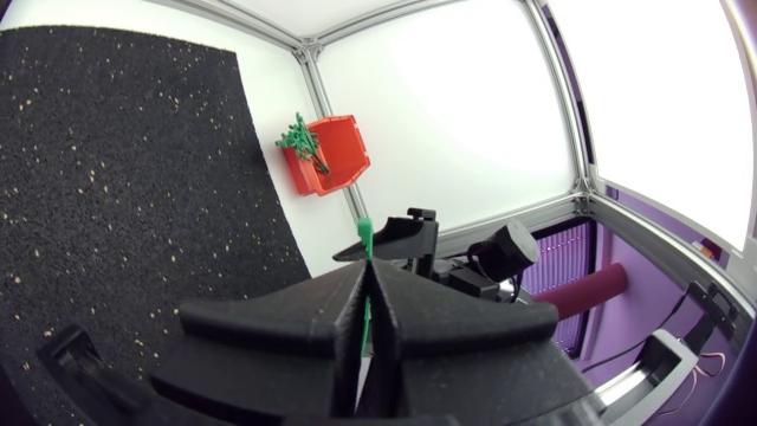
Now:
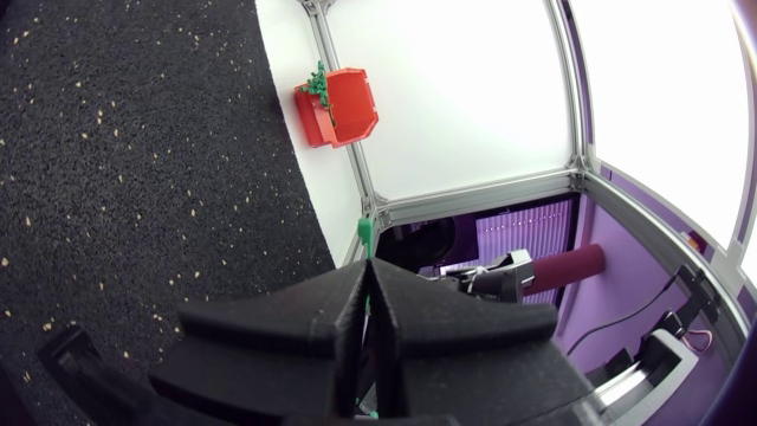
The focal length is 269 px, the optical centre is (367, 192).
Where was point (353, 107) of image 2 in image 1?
[343, 153]
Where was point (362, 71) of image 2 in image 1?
[350, 117]
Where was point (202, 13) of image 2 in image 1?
[182, 76]
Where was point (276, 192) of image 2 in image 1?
[258, 240]
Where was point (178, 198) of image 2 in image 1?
[159, 245]
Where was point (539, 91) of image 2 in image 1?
[535, 117]
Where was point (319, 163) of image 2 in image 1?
[312, 211]
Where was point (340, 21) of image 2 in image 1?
[331, 68]
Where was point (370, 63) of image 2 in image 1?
[363, 106]
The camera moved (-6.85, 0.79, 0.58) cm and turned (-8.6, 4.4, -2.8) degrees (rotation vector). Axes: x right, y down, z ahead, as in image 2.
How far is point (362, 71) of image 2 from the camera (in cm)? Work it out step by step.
Same point in image 1: (350, 117)
Lens distortion: too large to triangulate
Depth ≈ 63.7 cm
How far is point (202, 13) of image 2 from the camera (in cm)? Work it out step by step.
Same point in image 1: (182, 76)
Lens distortion: too large to triangulate
Depth ≈ 23.9 cm
